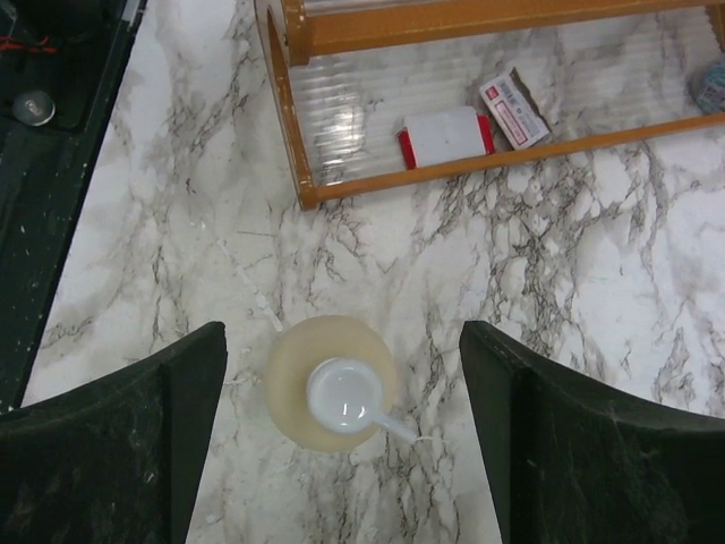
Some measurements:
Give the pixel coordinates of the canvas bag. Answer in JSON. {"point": null}
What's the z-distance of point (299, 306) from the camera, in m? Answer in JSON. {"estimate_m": 0.366}
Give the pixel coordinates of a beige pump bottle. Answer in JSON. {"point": [329, 397]}
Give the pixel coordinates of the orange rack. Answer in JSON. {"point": [453, 170]}
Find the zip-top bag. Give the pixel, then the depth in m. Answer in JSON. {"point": null, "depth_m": null}
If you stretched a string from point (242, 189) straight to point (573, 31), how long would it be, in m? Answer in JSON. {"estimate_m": 0.370}
